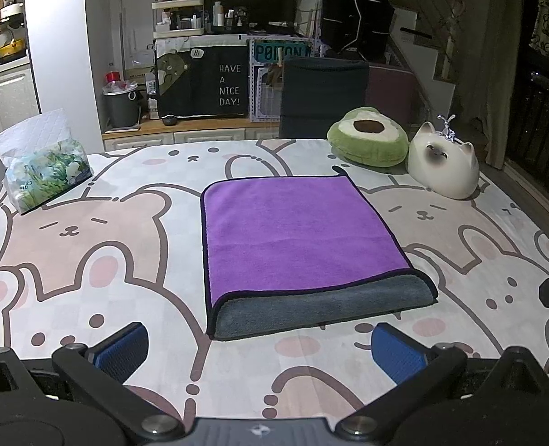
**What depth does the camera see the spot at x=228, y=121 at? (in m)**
2.23 metres

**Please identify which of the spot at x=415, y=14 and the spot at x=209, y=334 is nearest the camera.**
the spot at x=209, y=334

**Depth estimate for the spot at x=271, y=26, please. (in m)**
2.12 metres

